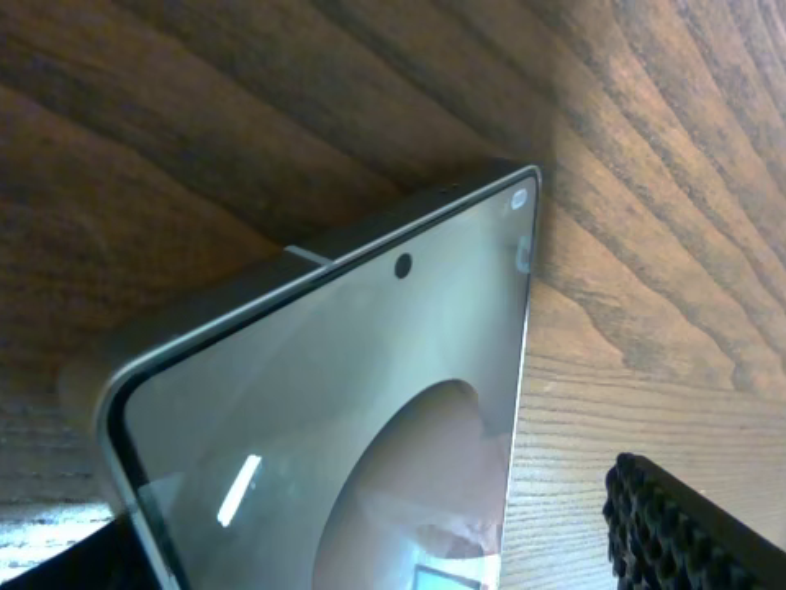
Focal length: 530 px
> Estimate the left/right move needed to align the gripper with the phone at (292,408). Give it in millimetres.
left 18 mm
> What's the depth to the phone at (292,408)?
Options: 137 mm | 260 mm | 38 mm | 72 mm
72 mm
